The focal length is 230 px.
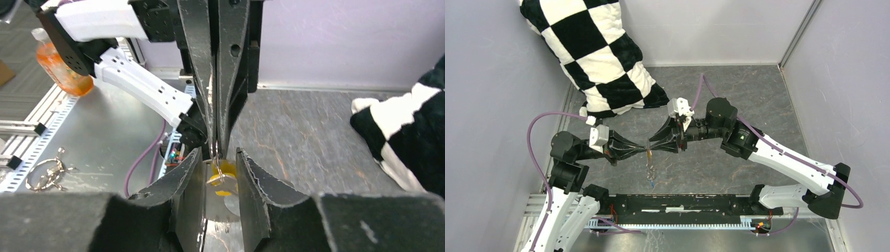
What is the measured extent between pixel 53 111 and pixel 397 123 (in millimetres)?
894

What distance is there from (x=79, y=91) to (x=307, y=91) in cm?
69.8

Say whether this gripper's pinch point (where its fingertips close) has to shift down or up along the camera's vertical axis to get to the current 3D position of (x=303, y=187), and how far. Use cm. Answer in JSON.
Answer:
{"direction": "down", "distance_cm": 11.8}

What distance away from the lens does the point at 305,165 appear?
1.745ft

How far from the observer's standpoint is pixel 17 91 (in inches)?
77.23

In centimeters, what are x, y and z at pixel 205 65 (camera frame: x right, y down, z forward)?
(-1.1, -4.6, 16.8)

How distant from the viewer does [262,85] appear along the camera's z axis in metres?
0.732

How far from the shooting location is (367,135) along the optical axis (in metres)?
0.523

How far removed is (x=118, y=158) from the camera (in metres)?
0.573

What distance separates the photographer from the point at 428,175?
393mm

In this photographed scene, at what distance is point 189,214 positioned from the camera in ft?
0.276

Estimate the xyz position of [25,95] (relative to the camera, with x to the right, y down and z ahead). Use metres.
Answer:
(-1.678, -0.270, 1.925)

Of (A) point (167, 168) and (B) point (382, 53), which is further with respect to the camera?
(B) point (382, 53)

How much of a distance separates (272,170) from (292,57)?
365mm

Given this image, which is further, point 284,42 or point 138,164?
point 284,42

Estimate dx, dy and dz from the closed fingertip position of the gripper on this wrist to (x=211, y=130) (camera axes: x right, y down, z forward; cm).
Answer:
(-0.6, -1.4, 2.1)

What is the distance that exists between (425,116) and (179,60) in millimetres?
645

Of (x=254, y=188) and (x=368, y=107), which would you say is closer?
(x=254, y=188)

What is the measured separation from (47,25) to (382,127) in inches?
25.76

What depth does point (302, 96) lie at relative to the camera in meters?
0.667

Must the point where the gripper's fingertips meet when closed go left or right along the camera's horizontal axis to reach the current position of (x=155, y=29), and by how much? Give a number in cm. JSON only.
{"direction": "left", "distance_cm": 8.2}

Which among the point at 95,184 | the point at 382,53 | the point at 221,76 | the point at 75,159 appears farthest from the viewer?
the point at 382,53

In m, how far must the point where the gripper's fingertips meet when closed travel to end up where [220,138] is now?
0.022

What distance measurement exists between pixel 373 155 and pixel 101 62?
620 millimetres

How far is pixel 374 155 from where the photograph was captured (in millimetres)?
520

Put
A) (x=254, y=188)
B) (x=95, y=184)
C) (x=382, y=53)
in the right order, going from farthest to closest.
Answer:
(x=382, y=53) > (x=95, y=184) > (x=254, y=188)

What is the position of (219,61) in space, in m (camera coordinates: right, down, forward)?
(-0.002, -0.048, 0.169)
